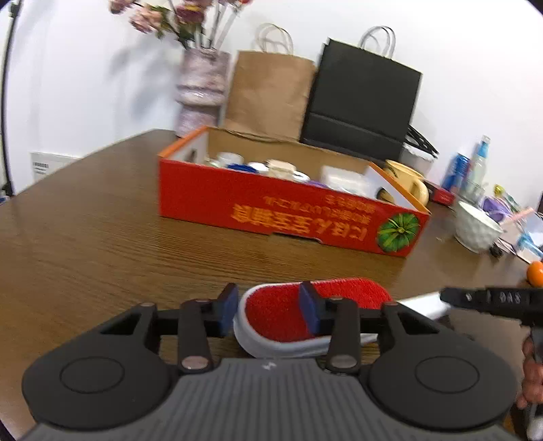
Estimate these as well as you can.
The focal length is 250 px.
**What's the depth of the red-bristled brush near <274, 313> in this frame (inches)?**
About 6.1 inches.

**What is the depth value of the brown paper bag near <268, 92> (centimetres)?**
57.6 centimetres from the camera.

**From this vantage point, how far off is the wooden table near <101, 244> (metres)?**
Its depth is about 0.213 metres.

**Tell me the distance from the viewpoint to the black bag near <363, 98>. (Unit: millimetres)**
Estimated at 520 millimetres.

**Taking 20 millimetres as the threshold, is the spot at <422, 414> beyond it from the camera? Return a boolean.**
true

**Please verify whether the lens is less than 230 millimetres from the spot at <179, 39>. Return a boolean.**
false

